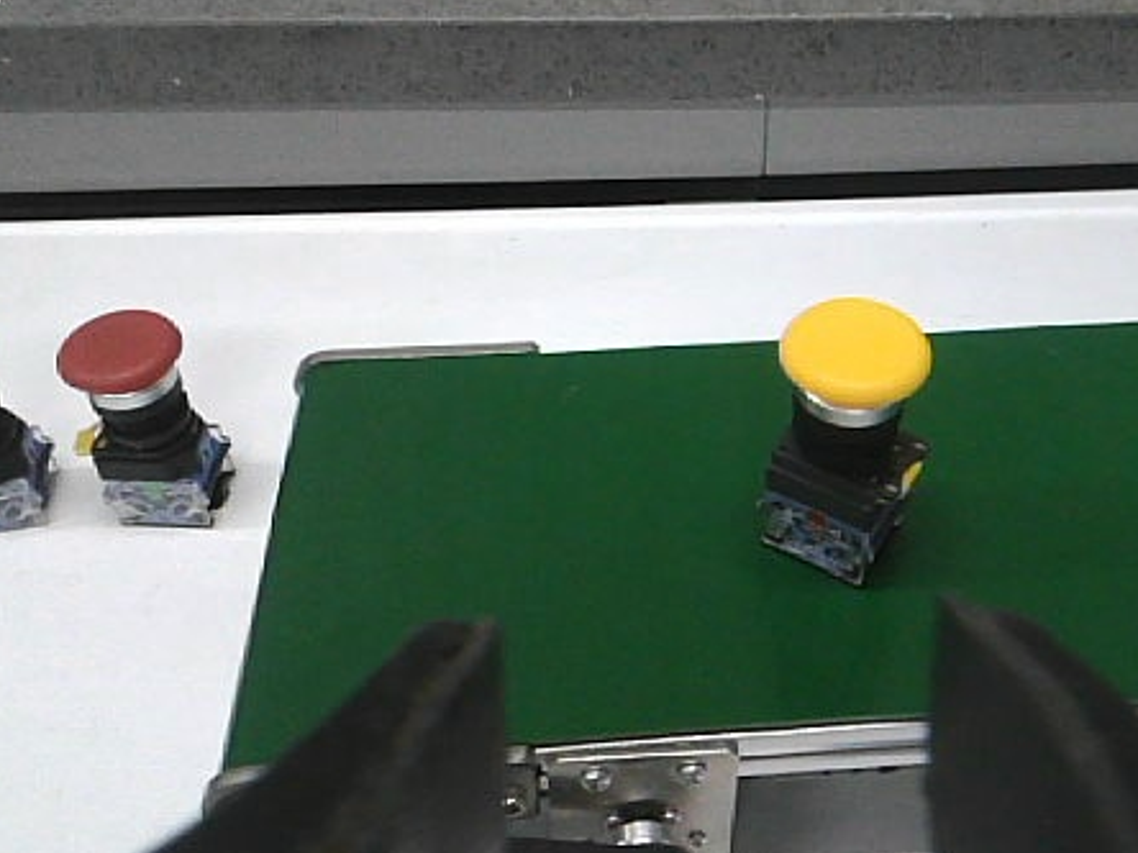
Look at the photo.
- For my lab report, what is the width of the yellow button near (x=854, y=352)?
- 37 millimetres
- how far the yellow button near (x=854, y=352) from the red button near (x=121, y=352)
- 249 millimetres
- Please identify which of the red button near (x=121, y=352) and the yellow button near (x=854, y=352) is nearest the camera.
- the yellow button
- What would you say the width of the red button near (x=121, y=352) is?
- 38 millimetres
